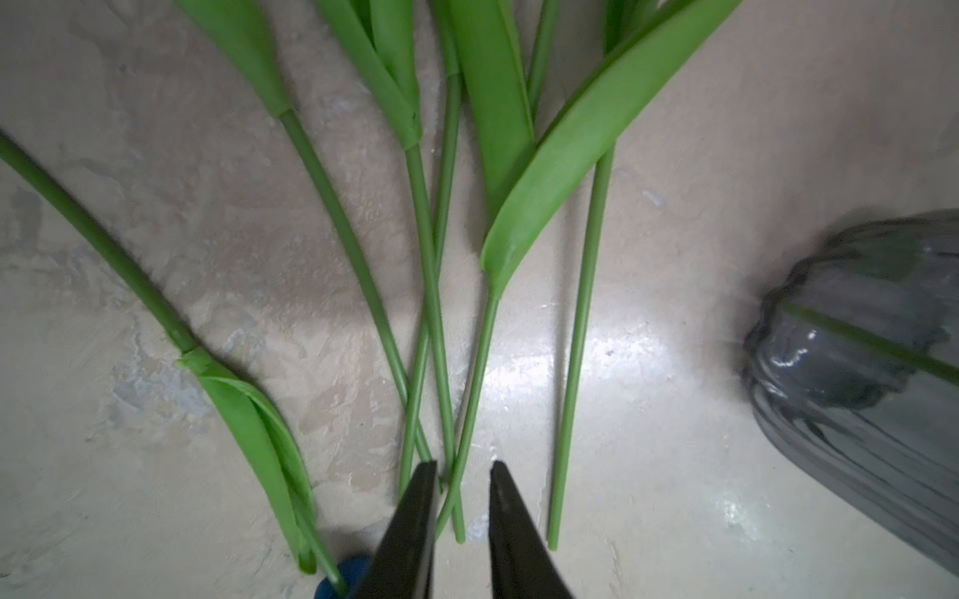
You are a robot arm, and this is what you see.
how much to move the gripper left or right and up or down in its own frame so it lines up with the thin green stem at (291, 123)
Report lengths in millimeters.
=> 52 mm to the left, 84 mm up
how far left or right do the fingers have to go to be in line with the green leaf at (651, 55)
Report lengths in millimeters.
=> 51 mm to the right
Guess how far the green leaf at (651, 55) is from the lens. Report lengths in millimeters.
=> 87 mm
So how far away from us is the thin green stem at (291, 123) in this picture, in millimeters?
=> 107 mm
